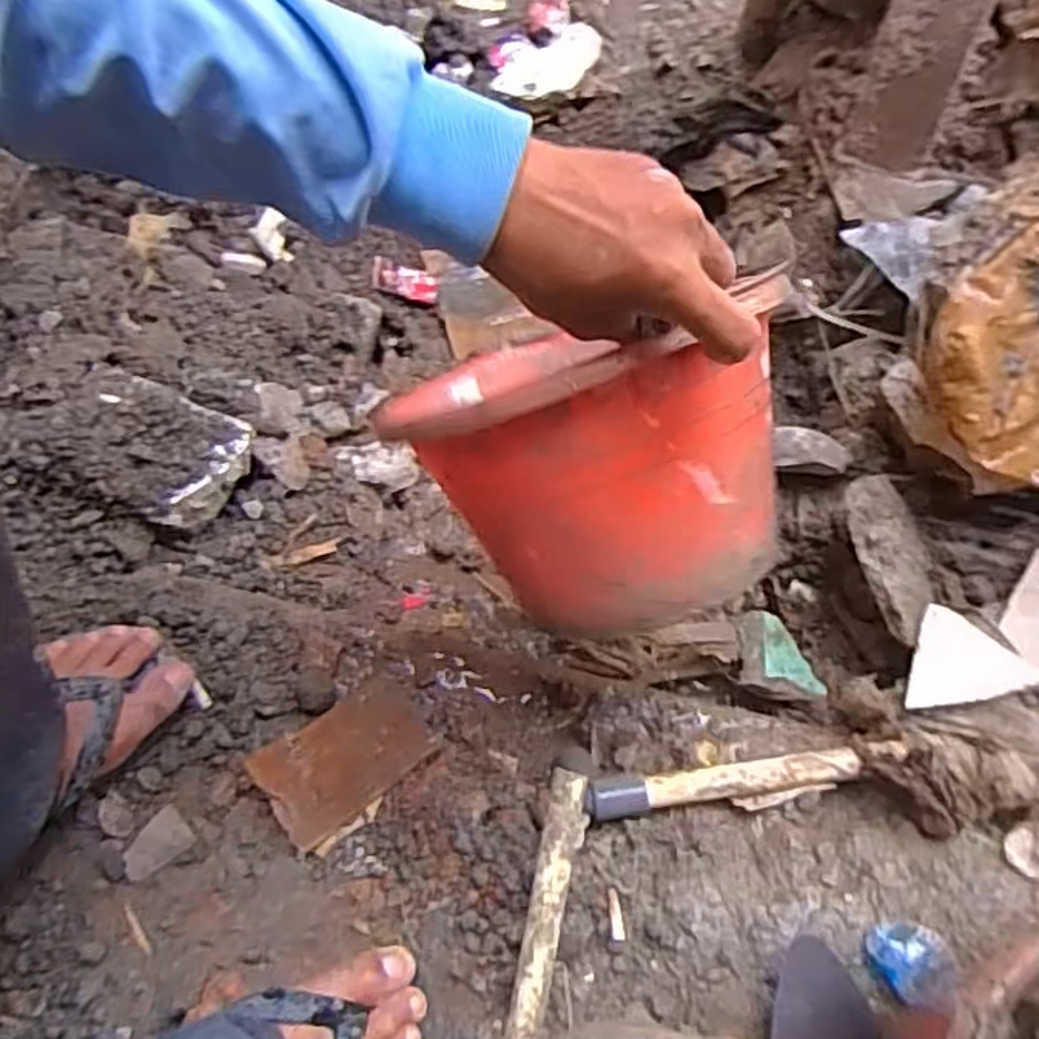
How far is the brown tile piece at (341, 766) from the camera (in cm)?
64.6
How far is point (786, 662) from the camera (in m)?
0.722
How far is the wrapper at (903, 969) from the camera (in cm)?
53.9
